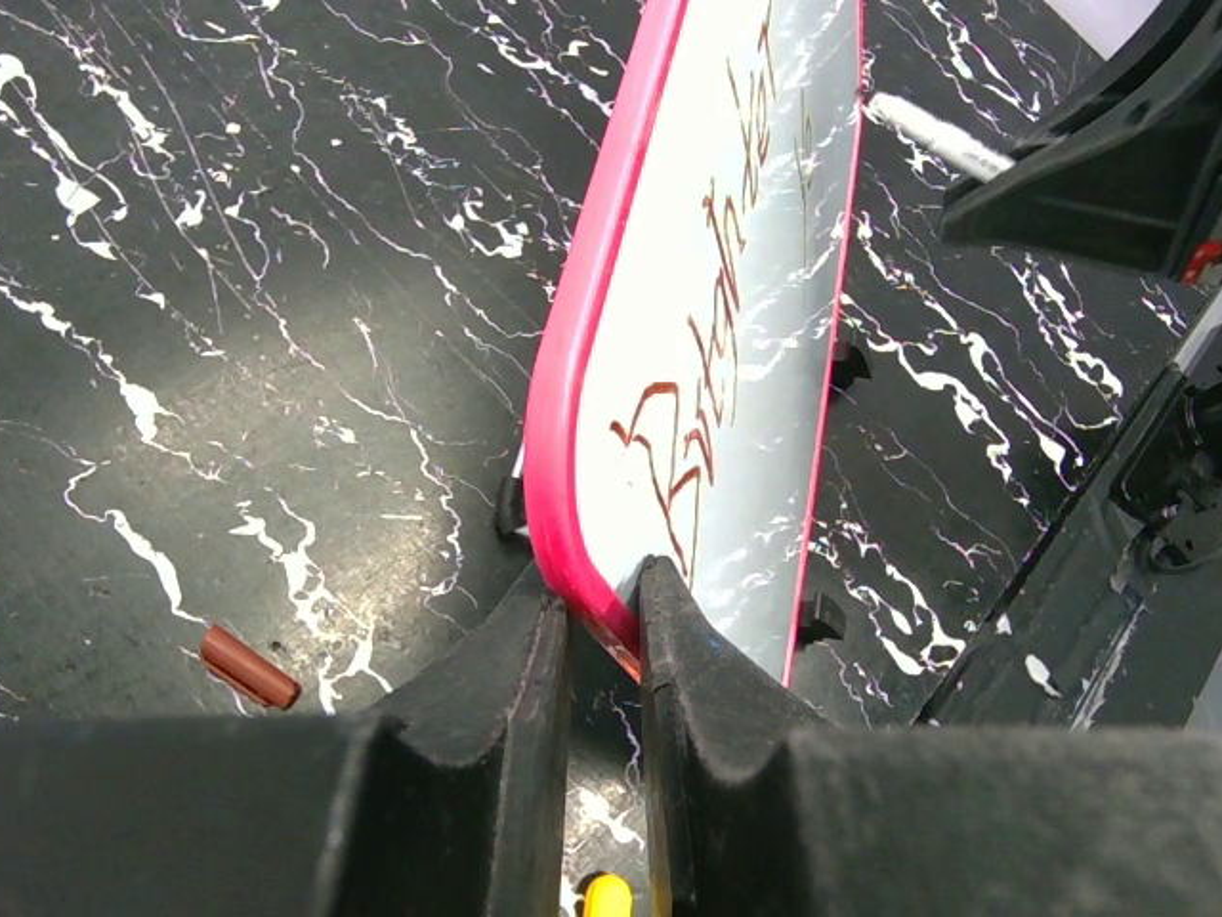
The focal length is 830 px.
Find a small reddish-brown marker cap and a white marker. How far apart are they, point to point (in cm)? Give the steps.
Small reddish-brown marker cap: at (245, 669), depth ≈ 31.4 cm
White marker: at (936, 134), depth ≈ 29.8 cm
Gap in the image plane ≈ 32.6 cm
Depth gap = 31.4 − 29.8 = 1.6 cm
Straight-line distance = √(gap in the image plane² + depth gap²) = √(32.6² + 1.6²) = 32.6 cm
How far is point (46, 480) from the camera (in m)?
0.327
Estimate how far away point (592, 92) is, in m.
0.483
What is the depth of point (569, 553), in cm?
11.1
